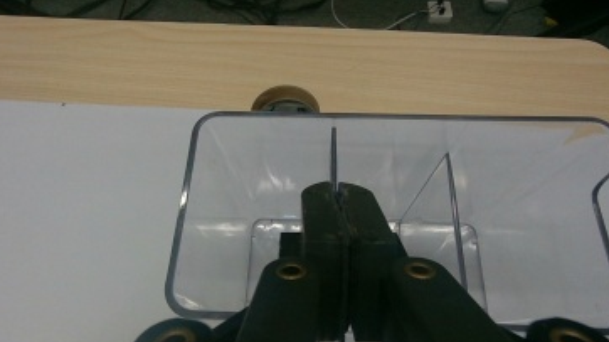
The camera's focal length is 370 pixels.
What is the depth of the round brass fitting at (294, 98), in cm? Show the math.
True span ≈ 4.3 cm
Endpoints: (256, 98), (315, 98)
Apparent span = 315 − 256 = 59 px
Distance = focal length × true span ÷ apparent span = 370 × 4.3 ÷ 59 = 27.0 cm
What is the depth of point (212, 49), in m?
0.285
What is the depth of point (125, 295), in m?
0.192
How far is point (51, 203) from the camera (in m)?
0.215
